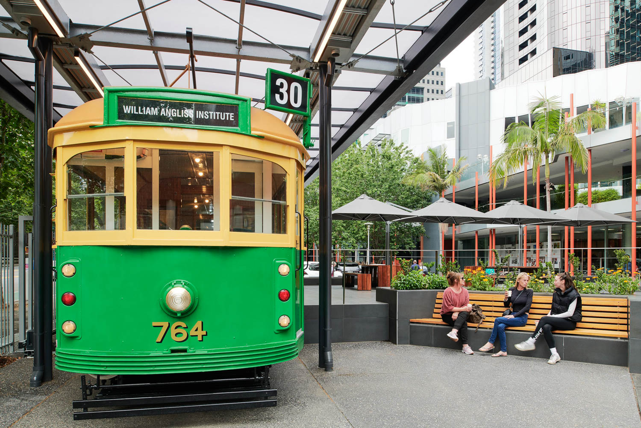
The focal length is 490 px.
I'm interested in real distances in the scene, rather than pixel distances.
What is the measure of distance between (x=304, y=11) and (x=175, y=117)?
9.53ft

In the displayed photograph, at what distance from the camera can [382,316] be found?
8.95 m

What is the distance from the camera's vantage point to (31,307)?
272 inches

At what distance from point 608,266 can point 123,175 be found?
812 inches

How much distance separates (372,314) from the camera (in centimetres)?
891

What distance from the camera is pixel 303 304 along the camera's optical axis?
597 centimetres

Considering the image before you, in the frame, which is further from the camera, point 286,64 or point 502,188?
point 502,188

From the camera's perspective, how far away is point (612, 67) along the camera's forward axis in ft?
89.5

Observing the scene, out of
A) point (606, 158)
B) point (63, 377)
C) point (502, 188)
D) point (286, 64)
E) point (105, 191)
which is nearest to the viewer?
point (105, 191)

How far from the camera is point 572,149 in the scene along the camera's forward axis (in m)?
19.0

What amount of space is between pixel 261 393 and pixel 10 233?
5.37 meters

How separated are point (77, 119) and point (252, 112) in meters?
1.71

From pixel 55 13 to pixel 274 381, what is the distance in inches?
214

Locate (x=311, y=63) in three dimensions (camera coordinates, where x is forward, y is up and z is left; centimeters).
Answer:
(742, 230, 14)

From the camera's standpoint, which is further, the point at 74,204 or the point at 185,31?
the point at 185,31

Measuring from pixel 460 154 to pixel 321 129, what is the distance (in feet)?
107

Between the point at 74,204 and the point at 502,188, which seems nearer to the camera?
the point at 74,204

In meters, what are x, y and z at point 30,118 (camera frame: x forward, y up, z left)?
(9.34, 1.83, 5.57)

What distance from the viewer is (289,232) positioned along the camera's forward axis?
17.4 feet

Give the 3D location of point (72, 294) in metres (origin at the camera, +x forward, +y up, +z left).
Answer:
(4.56, -0.76, 2.32)

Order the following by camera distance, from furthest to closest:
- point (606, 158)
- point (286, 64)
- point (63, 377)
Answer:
1. point (606, 158)
2. point (286, 64)
3. point (63, 377)

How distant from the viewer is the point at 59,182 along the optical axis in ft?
15.7

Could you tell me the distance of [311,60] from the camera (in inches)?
295
